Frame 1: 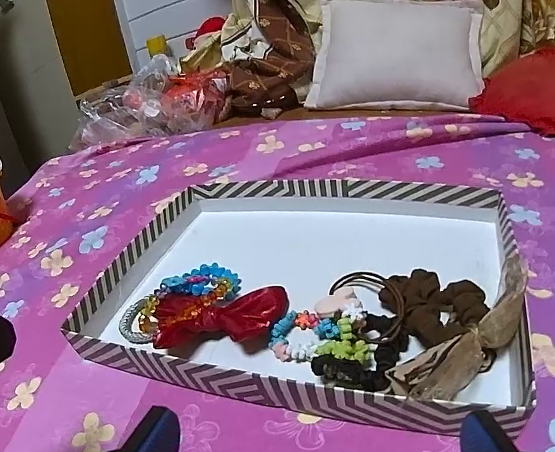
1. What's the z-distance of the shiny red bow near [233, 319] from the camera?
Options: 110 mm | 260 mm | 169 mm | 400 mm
260 mm
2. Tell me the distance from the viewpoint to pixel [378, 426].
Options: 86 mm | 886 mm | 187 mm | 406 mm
187 mm
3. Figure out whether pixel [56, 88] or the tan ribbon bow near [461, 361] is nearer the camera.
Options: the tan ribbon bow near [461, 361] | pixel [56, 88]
the tan ribbon bow near [461, 361]
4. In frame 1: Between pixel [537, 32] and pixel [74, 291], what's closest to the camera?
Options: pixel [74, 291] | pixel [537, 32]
pixel [74, 291]
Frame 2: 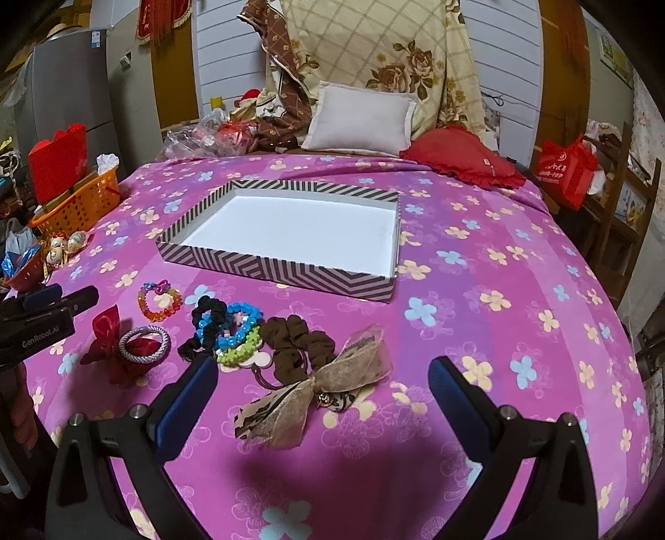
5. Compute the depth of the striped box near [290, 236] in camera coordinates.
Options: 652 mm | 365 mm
365 mm
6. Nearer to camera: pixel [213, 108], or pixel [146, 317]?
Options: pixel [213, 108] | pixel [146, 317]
pixel [146, 317]
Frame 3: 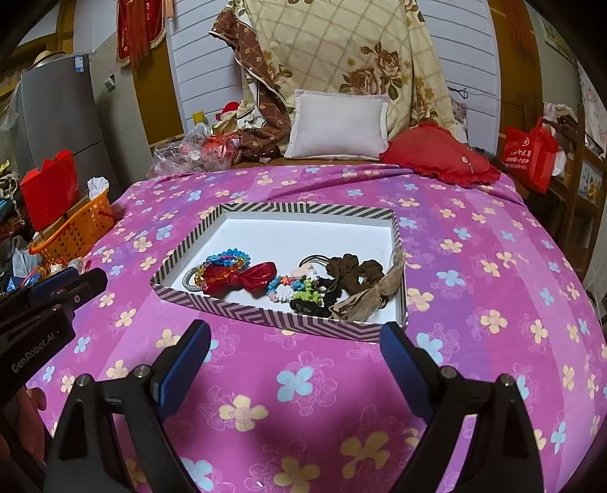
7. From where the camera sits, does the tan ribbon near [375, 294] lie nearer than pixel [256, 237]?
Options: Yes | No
Yes
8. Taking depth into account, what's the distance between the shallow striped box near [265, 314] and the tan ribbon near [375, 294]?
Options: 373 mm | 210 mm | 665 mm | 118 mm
118 mm
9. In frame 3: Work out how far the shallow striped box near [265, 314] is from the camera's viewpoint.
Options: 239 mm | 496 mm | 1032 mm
239 mm
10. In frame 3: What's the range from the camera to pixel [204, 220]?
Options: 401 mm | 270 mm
401 mm
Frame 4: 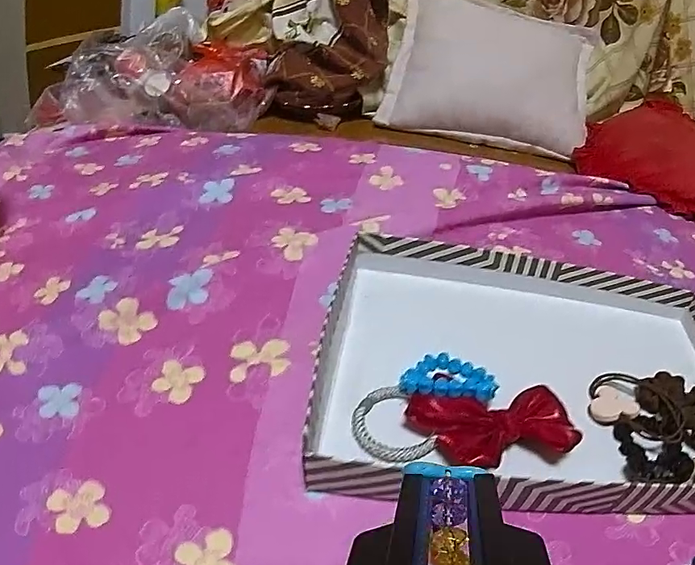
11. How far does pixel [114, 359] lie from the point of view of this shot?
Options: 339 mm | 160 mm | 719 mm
339 mm
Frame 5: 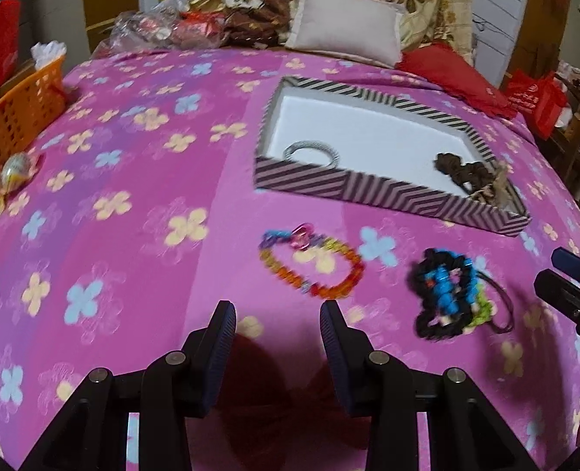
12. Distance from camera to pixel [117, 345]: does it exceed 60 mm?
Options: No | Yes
Yes
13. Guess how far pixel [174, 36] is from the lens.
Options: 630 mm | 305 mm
630 mm
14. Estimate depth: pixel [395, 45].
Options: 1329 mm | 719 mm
719 mm
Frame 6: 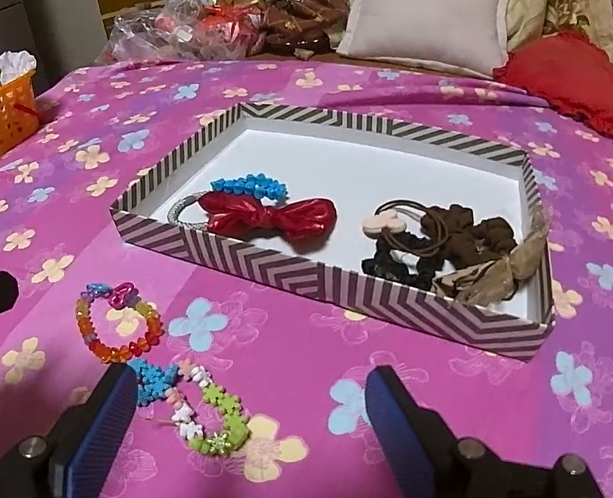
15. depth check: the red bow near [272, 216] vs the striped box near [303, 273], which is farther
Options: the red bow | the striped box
the red bow
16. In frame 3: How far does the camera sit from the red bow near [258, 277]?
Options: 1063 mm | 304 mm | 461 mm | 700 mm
304 mm
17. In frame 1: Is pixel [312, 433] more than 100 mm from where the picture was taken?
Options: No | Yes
Yes
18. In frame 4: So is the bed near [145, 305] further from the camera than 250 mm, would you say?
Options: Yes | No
Yes
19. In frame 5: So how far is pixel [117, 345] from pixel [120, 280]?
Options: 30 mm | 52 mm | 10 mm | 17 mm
52 mm
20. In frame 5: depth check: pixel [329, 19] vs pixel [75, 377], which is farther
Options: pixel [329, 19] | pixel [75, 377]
pixel [329, 19]
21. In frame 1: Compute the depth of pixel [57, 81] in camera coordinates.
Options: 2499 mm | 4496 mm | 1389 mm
1389 mm
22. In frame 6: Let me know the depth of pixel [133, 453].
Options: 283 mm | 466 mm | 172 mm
172 mm
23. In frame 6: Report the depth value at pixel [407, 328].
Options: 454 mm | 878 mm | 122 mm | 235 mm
235 mm
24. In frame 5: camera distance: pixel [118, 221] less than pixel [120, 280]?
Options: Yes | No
No
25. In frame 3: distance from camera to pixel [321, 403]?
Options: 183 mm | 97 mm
183 mm
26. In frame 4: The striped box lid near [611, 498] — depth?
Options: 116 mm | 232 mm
232 mm
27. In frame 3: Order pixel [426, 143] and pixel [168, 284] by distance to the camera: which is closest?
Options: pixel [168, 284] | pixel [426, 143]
pixel [168, 284]
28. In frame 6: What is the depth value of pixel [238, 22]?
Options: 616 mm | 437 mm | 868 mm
868 mm
